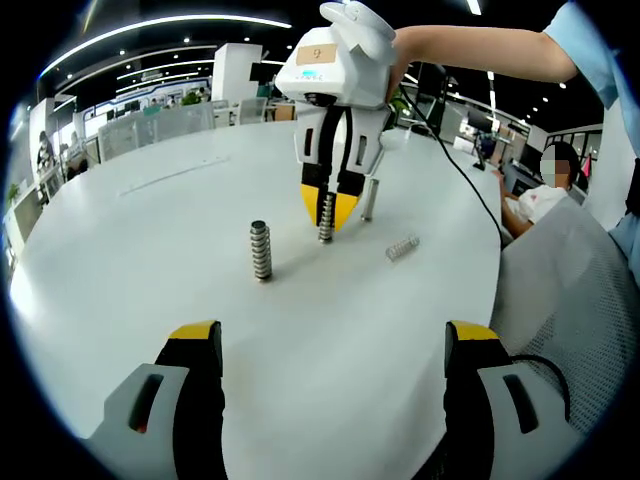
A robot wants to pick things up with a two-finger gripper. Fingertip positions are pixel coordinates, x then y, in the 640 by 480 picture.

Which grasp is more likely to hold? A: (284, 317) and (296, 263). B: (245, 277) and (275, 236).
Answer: B

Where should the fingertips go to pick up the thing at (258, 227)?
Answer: [[246, 254], [279, 255]]

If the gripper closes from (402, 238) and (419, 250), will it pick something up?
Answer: Yes

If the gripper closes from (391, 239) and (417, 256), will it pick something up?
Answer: Yes

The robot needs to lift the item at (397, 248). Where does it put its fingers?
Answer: [[393, 240], [414, 256]]

